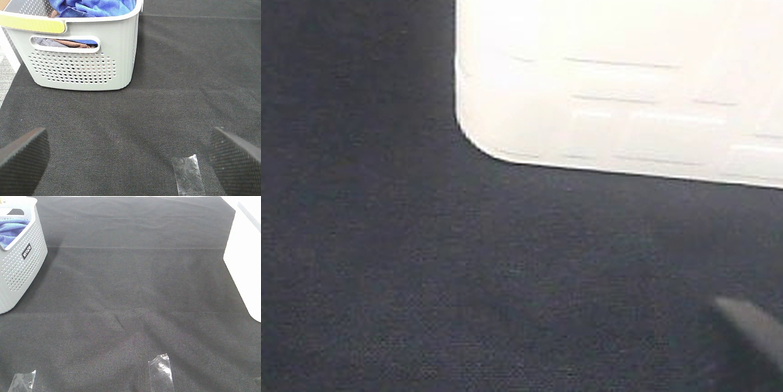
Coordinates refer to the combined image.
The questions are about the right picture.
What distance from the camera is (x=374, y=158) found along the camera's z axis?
441mm

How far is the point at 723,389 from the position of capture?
0.12 meters

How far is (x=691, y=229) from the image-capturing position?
0.44 m

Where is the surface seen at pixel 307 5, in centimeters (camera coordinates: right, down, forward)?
(-12.0, -10.6, 49.3)

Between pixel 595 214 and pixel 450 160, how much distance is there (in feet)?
0.25

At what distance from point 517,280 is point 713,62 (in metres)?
0.13

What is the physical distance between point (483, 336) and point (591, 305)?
0.05 m

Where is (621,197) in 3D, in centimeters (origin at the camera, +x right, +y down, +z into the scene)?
(4.7, 0.0, 44.9)

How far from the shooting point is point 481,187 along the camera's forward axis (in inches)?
17.32

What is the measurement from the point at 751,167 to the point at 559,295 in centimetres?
11.5

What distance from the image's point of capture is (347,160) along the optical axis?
438mm

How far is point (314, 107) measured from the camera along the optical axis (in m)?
0.45

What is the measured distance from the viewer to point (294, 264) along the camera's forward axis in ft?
1.31

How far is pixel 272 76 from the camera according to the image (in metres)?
0.46
